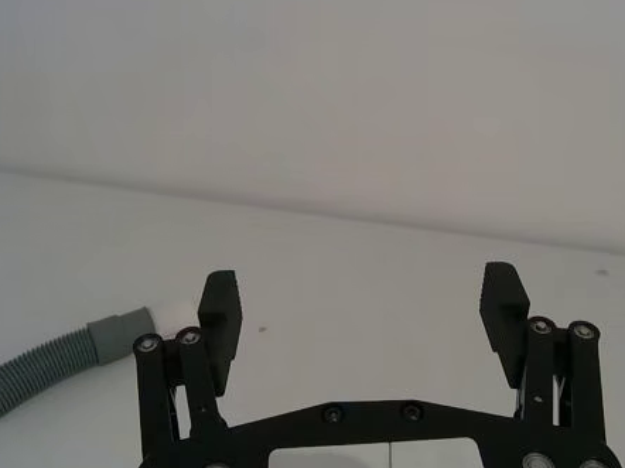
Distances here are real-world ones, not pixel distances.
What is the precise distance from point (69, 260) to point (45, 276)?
22mm

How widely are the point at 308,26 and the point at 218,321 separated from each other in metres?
0.31

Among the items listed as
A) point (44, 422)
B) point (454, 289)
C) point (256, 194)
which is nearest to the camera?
point (44, 422)

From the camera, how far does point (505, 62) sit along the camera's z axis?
1.276ft

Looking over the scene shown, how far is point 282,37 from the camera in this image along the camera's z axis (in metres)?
0.42

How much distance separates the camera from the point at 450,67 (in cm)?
40.0

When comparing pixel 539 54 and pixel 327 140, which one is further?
pixel 327 140

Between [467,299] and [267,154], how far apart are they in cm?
20.6

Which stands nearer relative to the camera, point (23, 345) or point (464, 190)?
point (23, 345)

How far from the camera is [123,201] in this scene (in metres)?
0.51

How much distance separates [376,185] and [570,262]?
0.563 ft

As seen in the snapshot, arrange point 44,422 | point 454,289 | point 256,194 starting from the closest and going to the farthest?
1. point 44,422
2. point 454,289
3. point 256,194

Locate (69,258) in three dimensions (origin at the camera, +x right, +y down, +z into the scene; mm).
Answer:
(-187, 19, 438)

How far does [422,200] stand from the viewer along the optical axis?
47.1 cm

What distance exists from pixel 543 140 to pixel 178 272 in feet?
0.97

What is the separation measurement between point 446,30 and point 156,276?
0.28 metres

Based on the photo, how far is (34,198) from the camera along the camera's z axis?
507mm

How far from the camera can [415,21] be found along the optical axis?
0.39 m

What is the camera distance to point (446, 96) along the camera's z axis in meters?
0.41

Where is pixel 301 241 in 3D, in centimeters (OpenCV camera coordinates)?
(-0.8, 0.6, 46.3)

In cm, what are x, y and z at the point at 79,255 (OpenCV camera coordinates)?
(-18.0, 1.6, 44.0)

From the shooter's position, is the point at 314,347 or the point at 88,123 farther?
the point at 88,123

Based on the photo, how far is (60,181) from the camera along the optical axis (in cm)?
53.2
